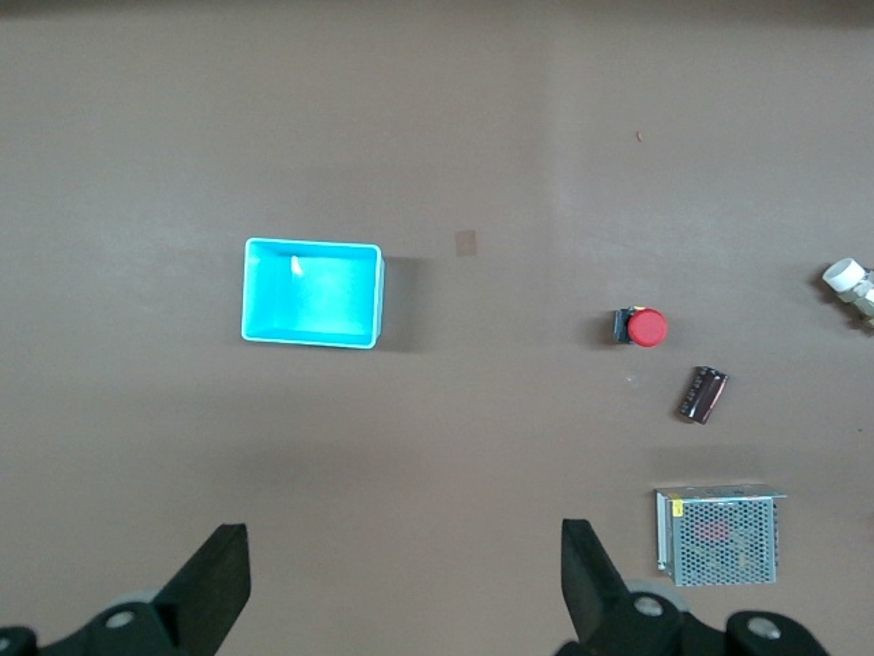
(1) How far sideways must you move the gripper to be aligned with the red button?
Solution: 0.218 m to the right
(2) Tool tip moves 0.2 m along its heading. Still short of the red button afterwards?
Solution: yes
